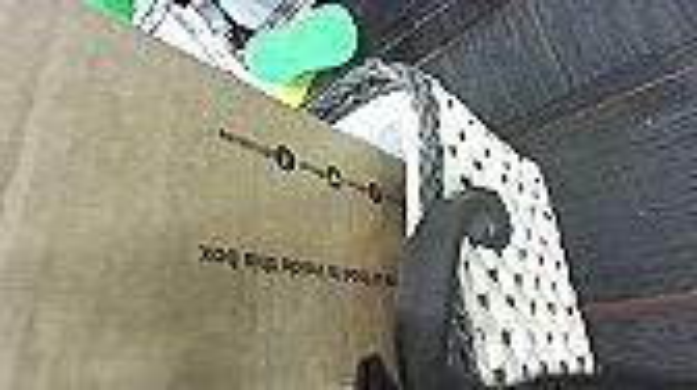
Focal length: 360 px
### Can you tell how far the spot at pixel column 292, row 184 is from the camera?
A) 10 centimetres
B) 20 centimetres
B) 20 centimetres

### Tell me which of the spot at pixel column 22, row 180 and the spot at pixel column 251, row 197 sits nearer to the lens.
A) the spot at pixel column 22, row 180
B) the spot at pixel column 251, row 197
A) the spot at pixel column 22, row 180

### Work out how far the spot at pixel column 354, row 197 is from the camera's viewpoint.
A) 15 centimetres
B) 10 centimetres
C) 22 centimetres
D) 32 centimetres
C) 22 centimetres

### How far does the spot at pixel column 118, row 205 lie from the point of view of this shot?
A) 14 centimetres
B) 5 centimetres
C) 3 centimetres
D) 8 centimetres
A) 14 centimetres

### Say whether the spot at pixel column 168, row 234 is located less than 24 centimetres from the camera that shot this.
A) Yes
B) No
A) Yes

